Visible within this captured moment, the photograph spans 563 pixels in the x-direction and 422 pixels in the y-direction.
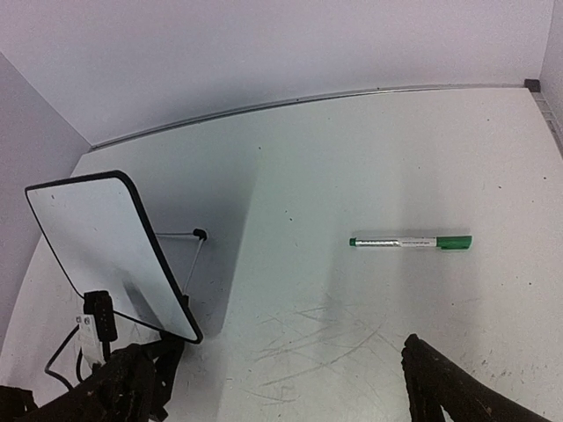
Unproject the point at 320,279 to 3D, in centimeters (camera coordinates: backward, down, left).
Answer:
(-33.7, 7.6, -5.2)

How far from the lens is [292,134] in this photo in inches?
18.91

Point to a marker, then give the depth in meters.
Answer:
(409, 242), 0.313 meters

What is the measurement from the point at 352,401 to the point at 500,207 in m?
0.27

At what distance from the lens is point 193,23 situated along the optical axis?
1.450 feet

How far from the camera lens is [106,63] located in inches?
21.39

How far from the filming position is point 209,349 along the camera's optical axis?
338 millimetres

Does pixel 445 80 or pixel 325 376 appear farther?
pixel 445 80

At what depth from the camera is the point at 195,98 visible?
603mm

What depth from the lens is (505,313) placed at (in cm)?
23.5

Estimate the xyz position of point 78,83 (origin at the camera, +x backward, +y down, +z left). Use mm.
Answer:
(-603, -325, 493)

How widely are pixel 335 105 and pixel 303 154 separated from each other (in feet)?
0.38

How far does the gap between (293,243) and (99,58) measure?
22.69 inches

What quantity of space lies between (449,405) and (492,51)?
20.63 inches

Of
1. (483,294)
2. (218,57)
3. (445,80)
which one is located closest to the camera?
(483,294)

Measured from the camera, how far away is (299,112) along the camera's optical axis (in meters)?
0.50

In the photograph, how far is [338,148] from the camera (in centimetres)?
42.9

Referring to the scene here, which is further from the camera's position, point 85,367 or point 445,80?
point 445,80

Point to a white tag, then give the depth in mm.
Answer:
(89, 324), 250 mm
